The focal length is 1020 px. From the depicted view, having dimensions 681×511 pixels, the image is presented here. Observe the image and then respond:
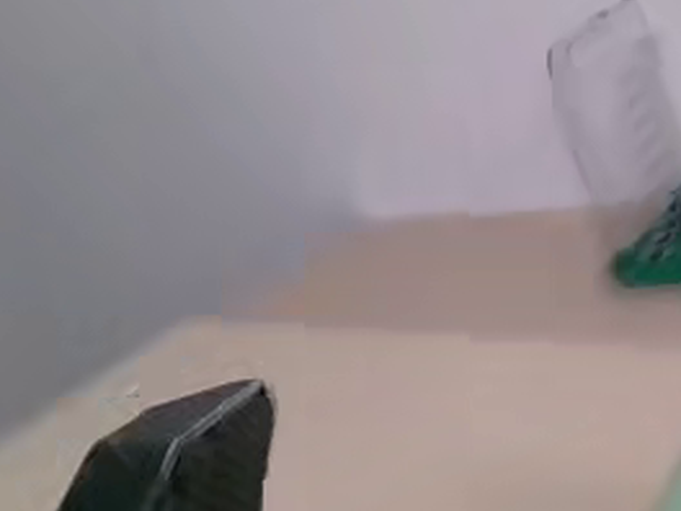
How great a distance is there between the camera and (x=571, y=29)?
0.716 metres

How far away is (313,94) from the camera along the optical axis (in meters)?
0.891

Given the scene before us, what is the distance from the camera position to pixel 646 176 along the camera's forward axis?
2.304 ft

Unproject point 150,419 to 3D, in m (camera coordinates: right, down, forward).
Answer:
(-0.016, 0.014, 0.087)

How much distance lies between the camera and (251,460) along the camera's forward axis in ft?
0.315

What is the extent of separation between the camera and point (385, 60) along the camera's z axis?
833 millimetres

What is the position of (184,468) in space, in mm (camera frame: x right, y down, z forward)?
(-12, 16, 77)

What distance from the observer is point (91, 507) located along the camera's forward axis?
7.3 centimetres

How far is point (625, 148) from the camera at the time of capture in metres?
0.692

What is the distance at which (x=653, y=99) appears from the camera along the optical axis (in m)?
0.701

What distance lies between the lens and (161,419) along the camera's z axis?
8.7cm
